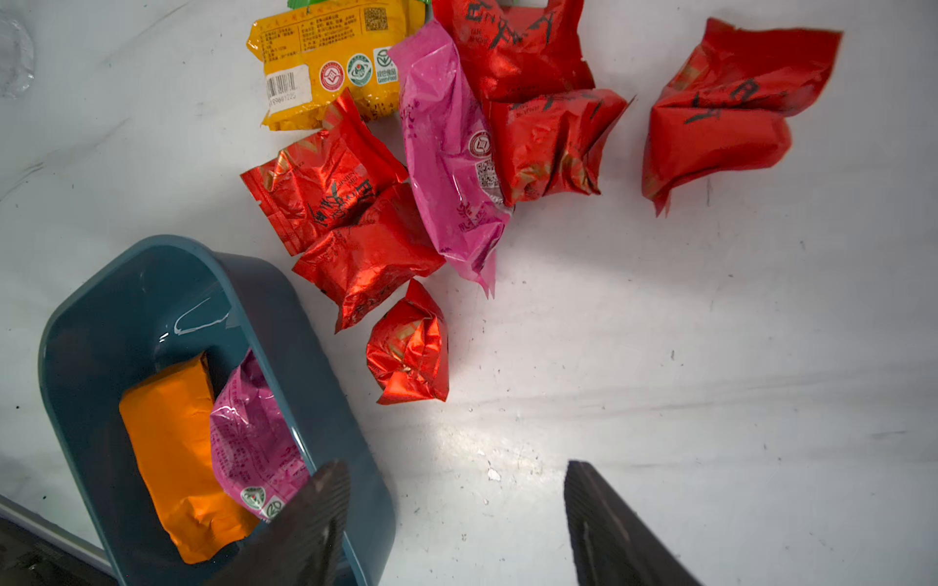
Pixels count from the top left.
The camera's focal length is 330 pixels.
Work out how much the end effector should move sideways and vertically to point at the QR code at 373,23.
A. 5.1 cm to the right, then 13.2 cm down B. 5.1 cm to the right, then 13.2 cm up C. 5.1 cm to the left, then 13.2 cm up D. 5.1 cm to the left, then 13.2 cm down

C.

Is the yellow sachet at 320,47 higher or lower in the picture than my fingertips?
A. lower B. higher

B.

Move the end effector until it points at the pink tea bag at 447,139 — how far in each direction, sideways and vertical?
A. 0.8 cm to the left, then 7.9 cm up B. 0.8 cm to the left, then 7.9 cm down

A.

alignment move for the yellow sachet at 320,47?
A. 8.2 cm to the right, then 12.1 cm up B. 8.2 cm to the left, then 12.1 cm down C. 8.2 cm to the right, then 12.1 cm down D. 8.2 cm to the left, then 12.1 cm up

D.

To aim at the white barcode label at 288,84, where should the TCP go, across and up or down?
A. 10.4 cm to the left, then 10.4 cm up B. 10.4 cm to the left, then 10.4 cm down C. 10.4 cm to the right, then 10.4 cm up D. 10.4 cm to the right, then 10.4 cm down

A.

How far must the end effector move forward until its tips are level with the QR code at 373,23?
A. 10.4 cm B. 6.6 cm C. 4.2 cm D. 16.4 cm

D.

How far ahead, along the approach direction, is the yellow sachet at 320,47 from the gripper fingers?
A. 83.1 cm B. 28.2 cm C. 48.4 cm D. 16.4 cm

D.

